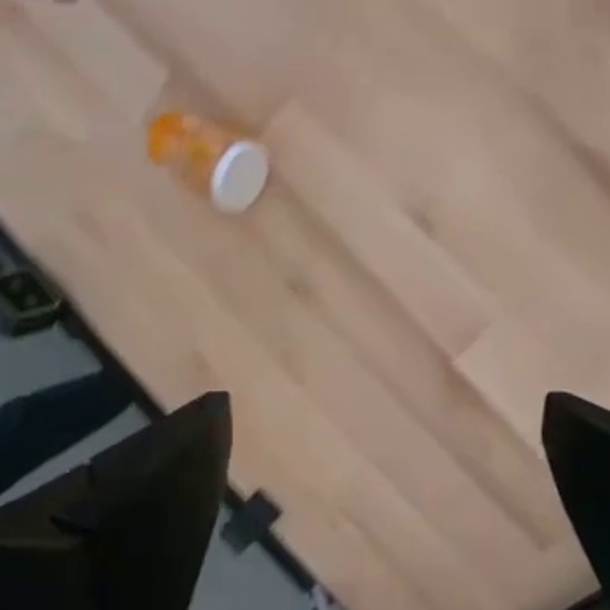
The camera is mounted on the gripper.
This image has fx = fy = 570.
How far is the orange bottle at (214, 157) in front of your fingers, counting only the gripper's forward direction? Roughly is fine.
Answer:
It's 10 inches.
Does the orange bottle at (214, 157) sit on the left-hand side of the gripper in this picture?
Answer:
Yes.
